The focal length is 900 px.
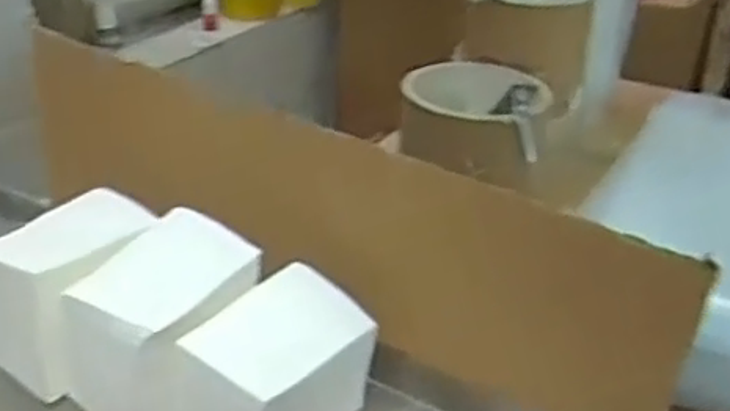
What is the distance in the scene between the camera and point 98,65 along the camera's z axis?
64.4 centimetres

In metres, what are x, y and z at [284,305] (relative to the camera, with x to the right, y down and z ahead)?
(-0.047, 0.058, 0.519)

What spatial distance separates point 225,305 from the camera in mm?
512

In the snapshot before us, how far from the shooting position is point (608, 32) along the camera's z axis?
2.532ft

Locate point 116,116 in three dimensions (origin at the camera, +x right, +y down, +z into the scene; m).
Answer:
(-0.183, -0.064, 0.661)

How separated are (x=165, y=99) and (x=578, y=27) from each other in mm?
302

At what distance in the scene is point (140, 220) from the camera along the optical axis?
0.565 meters

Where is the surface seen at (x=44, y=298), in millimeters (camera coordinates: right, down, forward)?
(-188, 55, 515)

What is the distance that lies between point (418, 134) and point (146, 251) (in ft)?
0.665

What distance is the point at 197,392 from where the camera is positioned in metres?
0.484

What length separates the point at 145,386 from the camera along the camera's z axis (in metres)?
0.494

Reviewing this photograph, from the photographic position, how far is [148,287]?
499 millimetres

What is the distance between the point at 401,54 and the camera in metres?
1.345

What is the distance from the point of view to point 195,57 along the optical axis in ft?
3.924
